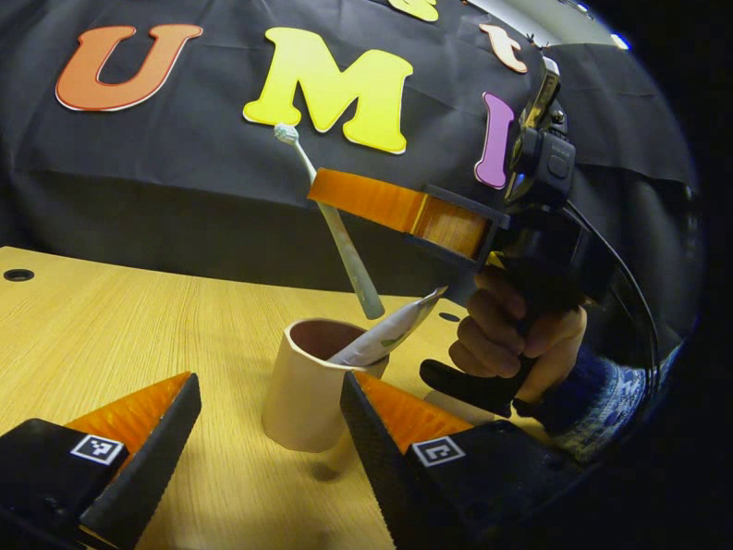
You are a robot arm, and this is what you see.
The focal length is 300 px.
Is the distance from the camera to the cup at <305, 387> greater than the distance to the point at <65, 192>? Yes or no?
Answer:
No
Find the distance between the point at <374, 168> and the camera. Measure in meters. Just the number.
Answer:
0.570
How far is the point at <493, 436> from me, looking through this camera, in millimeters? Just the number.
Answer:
81
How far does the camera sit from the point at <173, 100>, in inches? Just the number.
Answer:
14.1
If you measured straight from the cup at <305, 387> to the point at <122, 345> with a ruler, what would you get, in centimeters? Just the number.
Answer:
20.3
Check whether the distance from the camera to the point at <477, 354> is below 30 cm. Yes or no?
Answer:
Yes
